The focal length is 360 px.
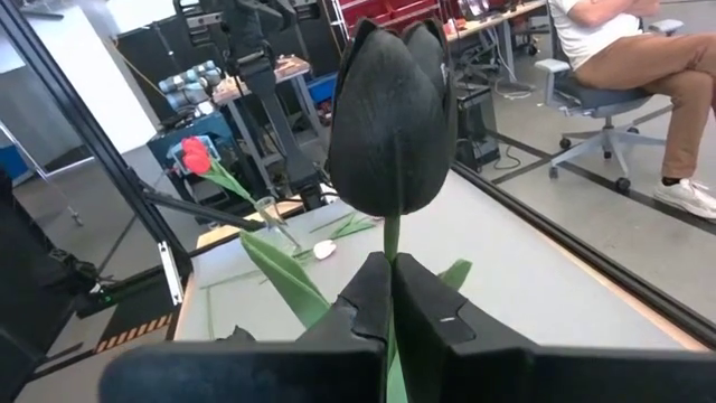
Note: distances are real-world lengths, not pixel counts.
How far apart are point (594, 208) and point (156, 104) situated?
4094mm

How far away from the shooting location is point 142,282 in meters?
0.90

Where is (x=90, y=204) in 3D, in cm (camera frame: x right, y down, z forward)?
(-314.3, 1.8, 418.3)

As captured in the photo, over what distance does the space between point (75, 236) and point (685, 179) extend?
4.81 m

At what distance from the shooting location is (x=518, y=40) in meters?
4.35

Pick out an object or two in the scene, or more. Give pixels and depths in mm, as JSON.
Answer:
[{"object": "black artificial tulip", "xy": [391, 123], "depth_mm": 88}]

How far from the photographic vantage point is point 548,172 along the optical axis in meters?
2.25

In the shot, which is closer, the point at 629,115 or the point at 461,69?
the point at 629,115

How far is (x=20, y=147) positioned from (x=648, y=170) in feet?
16.81

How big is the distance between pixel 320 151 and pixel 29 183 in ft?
10.57

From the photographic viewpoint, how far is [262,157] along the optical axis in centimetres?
303.0

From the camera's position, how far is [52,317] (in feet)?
7.91

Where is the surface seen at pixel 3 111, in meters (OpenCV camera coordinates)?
(-3.485, -0.894, 3.524)

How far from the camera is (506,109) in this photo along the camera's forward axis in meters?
3.30

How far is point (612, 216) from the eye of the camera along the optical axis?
5.803ft

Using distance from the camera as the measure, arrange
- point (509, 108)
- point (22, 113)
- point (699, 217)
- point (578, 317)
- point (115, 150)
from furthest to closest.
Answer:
point (22, 113) → point (509, 108) → point (699, 217) → point (115, 150) → point (578, 317)

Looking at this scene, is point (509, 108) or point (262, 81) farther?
point (509, 108)

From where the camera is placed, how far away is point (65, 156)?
3.96m
